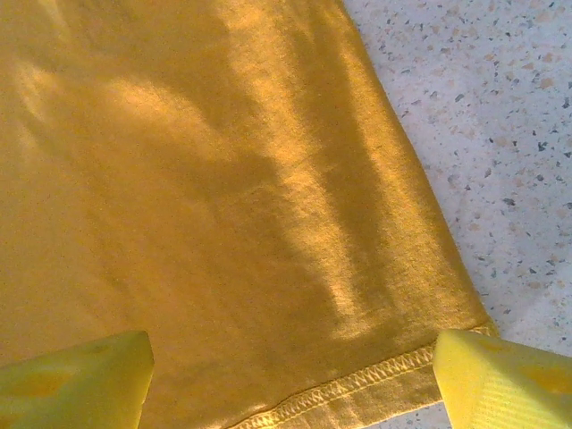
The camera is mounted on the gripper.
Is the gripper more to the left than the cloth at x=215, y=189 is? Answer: no
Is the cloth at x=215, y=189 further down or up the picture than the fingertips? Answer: up
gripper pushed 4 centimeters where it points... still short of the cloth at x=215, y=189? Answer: yes
